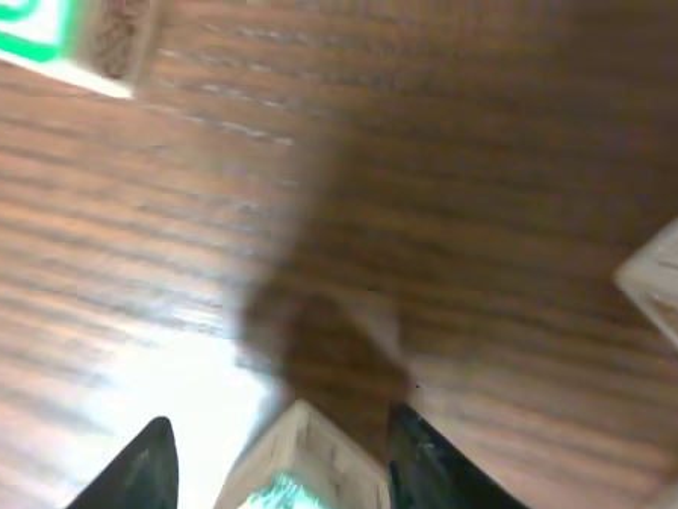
The in-plane displacement between the gripper axis and the block @ (298,484) amounts to 6 millimetres to the right and 1 millimetre down.
